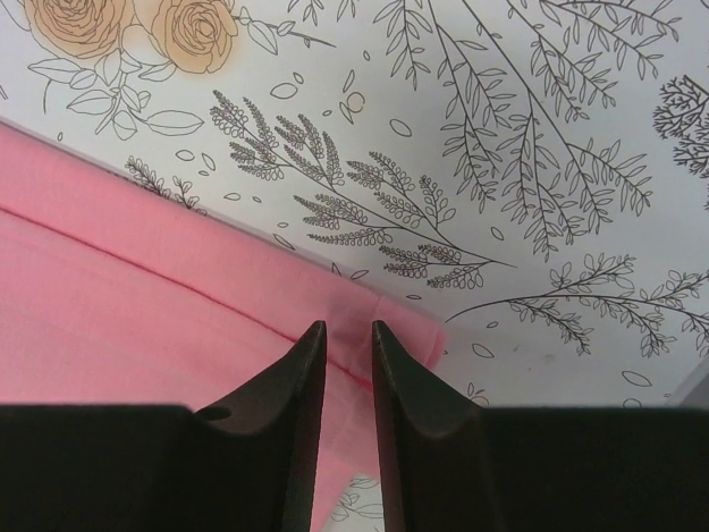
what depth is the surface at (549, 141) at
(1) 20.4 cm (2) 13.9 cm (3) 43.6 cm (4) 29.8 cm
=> 2
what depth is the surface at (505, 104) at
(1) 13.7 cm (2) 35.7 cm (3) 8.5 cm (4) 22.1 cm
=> 1
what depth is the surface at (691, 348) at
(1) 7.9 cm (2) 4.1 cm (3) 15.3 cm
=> 3
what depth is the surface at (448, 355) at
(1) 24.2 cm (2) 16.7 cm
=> 2
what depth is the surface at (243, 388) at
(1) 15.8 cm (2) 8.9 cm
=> 2
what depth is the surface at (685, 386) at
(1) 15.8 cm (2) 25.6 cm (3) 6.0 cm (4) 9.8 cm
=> 1
